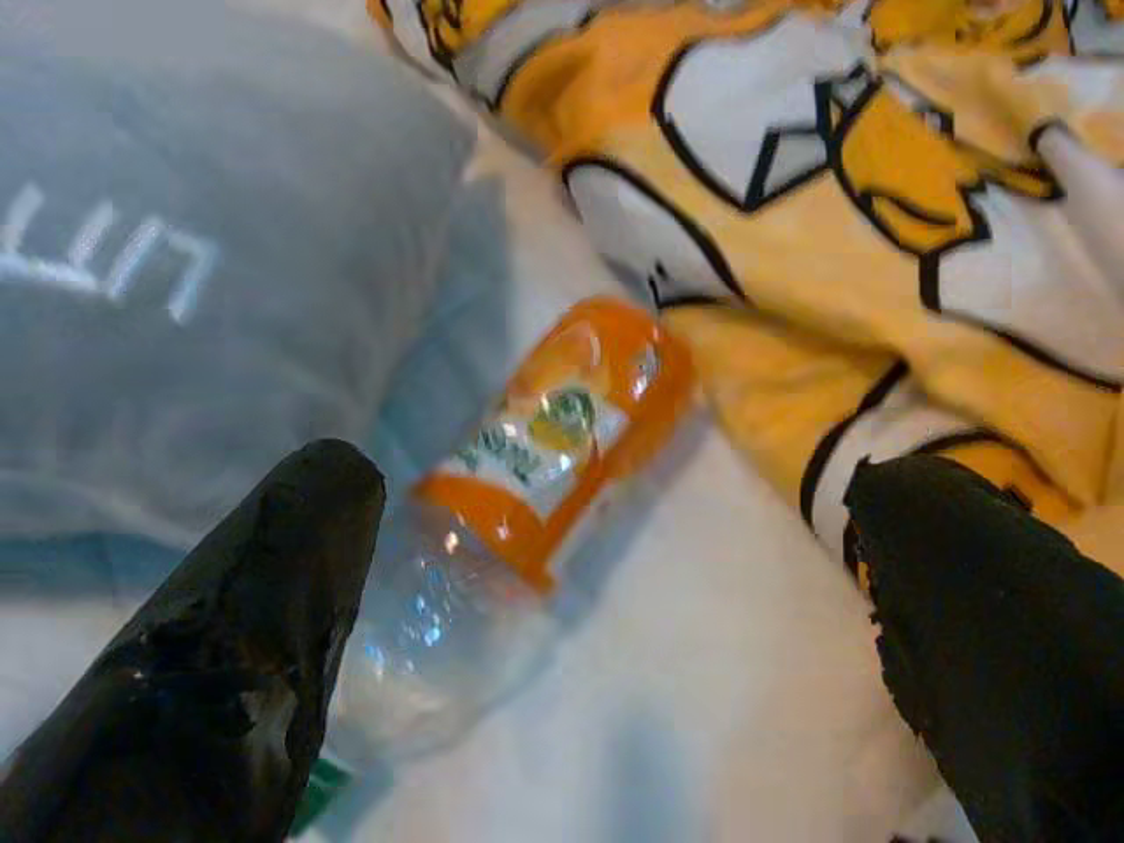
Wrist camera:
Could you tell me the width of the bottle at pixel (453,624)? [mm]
49 mm
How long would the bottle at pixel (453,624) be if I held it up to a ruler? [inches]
6.4 in
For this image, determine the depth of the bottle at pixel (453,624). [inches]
8.9 in
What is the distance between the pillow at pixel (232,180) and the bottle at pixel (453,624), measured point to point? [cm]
14.3 cm
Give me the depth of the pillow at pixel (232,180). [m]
0.174 m
